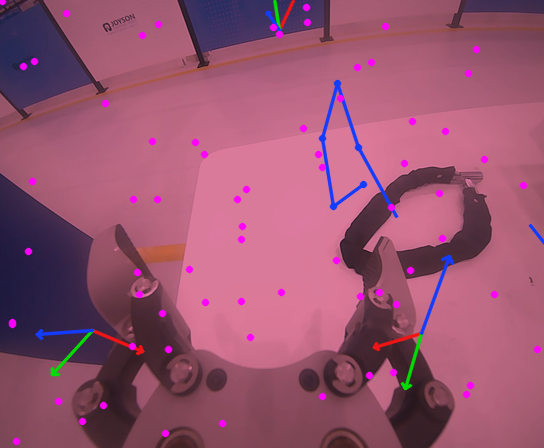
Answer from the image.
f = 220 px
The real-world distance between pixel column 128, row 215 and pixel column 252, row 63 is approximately 2.15 m.
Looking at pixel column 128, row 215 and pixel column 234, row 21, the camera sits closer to pixel column 128, row 215.
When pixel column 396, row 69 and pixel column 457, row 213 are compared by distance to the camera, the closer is pixel column 457, row 213.
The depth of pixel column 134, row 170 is 1.63 m.
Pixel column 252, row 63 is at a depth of 2.41 m.
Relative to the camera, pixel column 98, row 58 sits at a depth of 2.44 m.
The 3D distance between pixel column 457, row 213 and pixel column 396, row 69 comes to 2.21 m.
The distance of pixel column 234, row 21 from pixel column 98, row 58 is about 1.72 m.
